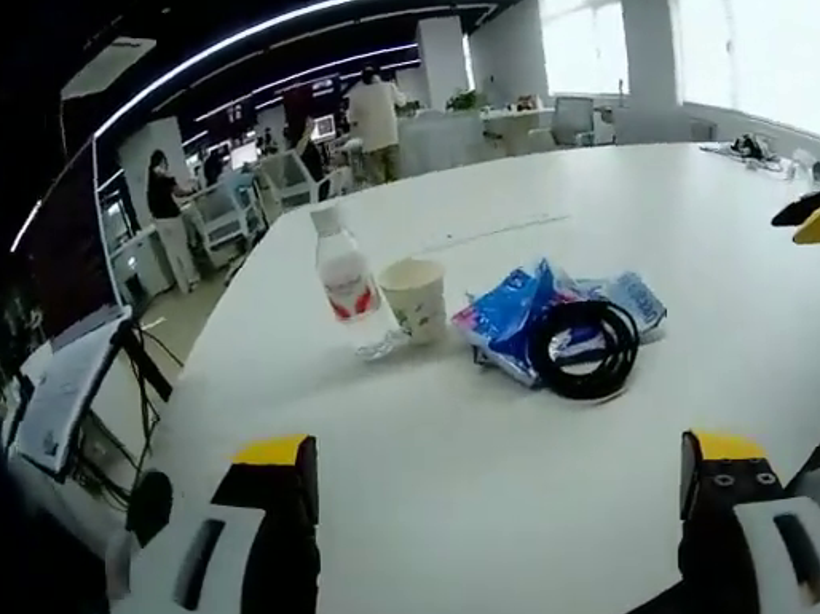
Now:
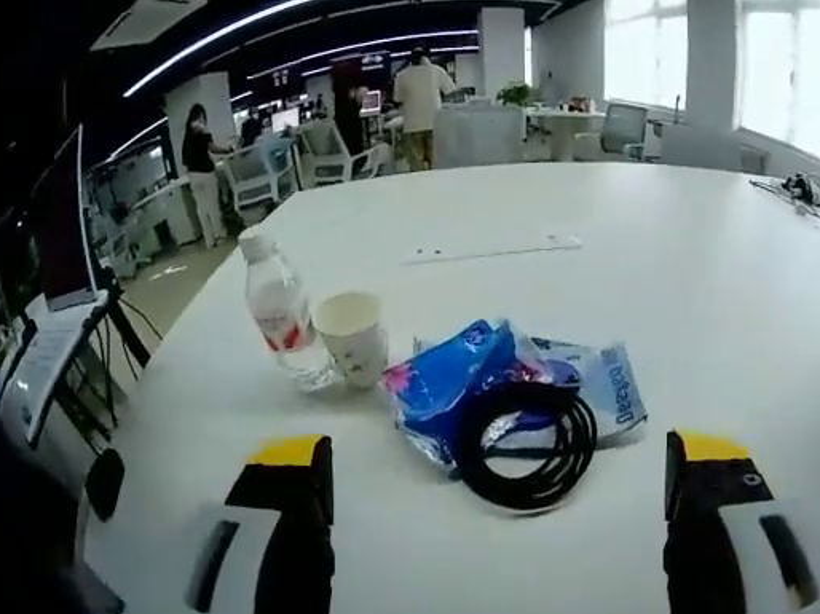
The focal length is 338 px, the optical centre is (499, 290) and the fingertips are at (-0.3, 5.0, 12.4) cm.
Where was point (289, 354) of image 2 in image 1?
[358, 321]
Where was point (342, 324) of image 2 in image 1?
[412, 280]
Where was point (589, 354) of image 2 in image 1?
[607, 283]
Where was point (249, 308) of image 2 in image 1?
[320, 278]
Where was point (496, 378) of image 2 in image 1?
[545, 306]
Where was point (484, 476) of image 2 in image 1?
[560, 378]
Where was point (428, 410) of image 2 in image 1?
[501, 335]
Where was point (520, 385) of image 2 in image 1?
[567, 305]
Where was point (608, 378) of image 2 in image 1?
[628, 294]
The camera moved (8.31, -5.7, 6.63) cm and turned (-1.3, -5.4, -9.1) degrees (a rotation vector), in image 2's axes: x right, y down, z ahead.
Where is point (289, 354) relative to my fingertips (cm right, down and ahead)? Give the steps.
In image 1: (358, 321)
Lens distortion: too large to triangulate
Depth by eye: about 27.1 cm
Right of the camera: about -19.9 cm
Down from the camera: about 6.1 cm
From the fingertips = (right, down, depth) - fingertips = (-19.9, 6.1, 27.1) - (-0.3, 5.0, 12.4) = (-19.6, 1.1, 14.7) cm
Between the fingers? no
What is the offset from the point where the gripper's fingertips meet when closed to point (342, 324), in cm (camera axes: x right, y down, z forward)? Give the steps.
In image 1: (412, 280)
Lens distortion: too large to triangulate
Depth by eye: about 28.7 cm
Right of the camera: about -14.5 cm
Down from the camera: about 3.1 cm
From the fingertips = (right, down, depth) - fingertips = (-14.5, 3.1, 28.7) - (-0.3, 5.0, 12.4) = (-14.2, -1.9, 16.3) cm
Between the fingers? no
